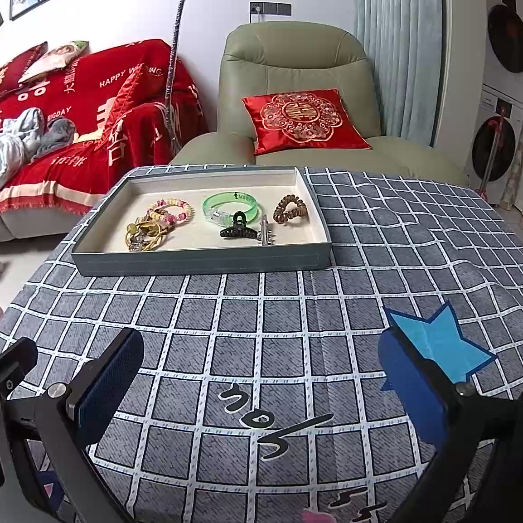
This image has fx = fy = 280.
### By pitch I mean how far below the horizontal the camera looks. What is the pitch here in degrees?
41°.

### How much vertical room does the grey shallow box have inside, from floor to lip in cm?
3 cm.

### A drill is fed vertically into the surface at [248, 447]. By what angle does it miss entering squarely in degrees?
0°.

